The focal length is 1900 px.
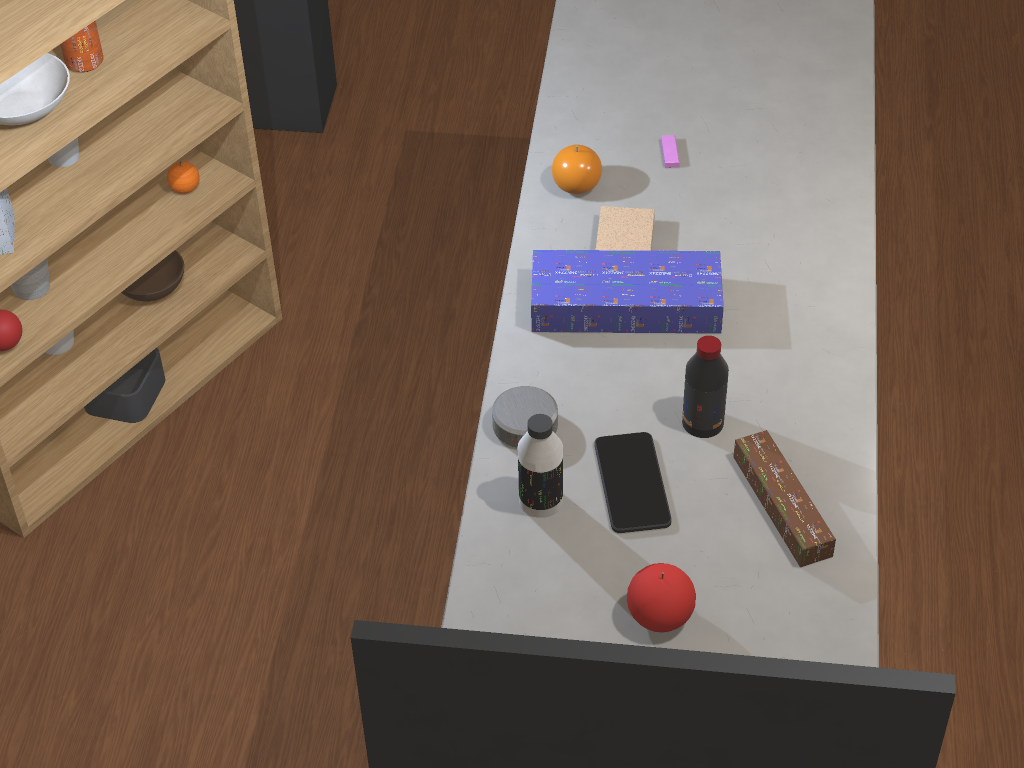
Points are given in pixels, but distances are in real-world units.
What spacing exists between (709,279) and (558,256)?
0.21m

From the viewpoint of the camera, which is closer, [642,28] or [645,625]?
[645,625]

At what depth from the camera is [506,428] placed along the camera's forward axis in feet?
7.97

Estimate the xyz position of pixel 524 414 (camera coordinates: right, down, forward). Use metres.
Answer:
(0.016, 0.039, 2.441)

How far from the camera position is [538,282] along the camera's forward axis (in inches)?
101.61

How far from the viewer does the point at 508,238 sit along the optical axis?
13.218ft

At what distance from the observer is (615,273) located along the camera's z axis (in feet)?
8.50

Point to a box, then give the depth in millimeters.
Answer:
(784,499), 2336 millimeters

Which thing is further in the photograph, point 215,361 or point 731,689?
point 215,361

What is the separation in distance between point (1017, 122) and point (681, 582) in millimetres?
2390

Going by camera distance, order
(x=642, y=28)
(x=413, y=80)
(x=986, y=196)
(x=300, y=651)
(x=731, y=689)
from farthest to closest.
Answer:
(x=413, y=80), (x=986, y=196), (x=300, y=651), (x=642, y=28), (x=731, y=689)

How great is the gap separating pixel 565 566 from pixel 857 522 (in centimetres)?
36.8

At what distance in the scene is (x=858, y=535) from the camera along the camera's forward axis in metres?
2.34

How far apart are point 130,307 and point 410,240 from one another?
0.67 m

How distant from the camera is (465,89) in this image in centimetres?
437.4

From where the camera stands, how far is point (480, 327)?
385.0 cm

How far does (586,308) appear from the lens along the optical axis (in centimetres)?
255.3

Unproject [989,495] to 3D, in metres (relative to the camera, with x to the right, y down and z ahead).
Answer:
(0.884, 0.206, 3.526)
